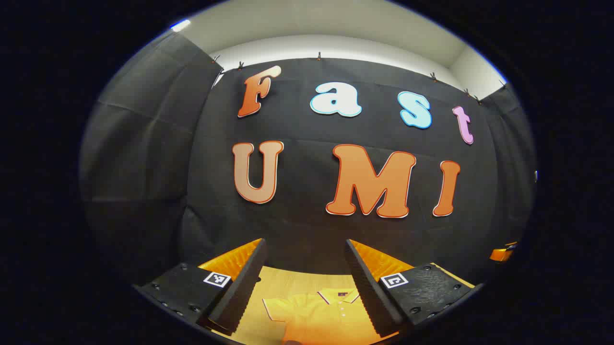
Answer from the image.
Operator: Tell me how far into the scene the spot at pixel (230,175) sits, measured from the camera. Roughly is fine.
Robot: The spot at pixel (230,175) sits about 27 in away.
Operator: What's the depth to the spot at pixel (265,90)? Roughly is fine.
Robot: Approximately 26 in.
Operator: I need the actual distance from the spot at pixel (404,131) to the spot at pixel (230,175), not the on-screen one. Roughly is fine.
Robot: That's roughly 33 in.
